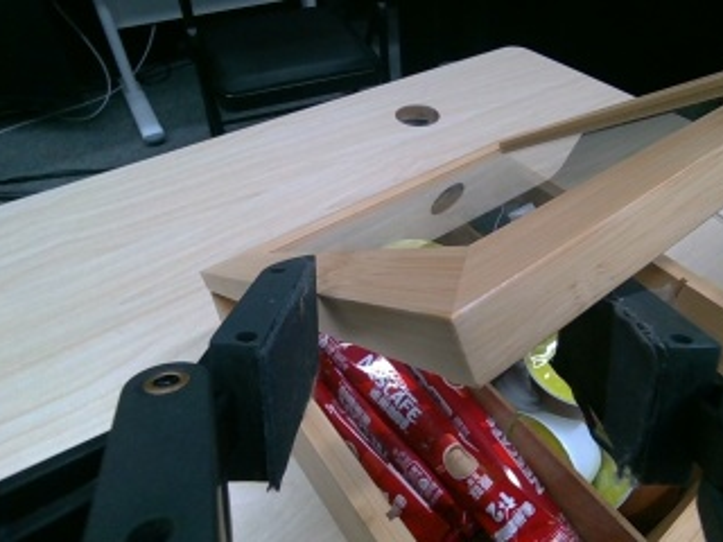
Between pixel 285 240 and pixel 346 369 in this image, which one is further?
pixel 285 240

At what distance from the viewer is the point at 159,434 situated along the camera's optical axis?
0.195 ft

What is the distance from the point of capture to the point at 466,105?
1.855 feet

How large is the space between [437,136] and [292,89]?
2.352ft

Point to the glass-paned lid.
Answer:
(554,265)

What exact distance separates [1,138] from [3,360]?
1.806m

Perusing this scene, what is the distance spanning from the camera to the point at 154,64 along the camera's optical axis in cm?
214.7

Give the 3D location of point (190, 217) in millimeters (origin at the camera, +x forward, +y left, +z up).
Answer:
(433, 145, 46)

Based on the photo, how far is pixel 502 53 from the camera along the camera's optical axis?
669 mm

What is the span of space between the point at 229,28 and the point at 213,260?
111.4 centimetres

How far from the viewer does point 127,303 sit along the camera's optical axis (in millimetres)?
366

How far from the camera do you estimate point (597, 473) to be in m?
0.221

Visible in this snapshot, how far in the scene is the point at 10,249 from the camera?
16.16 inches

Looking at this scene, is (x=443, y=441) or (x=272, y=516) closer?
(x=443, y=441)

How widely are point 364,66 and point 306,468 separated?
1.079 m

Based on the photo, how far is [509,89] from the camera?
594 millimetres

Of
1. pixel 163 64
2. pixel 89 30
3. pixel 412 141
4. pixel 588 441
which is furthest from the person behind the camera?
pixel 163 64

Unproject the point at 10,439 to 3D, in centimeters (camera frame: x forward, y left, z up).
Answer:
(29.6, 20.1, -9.7)
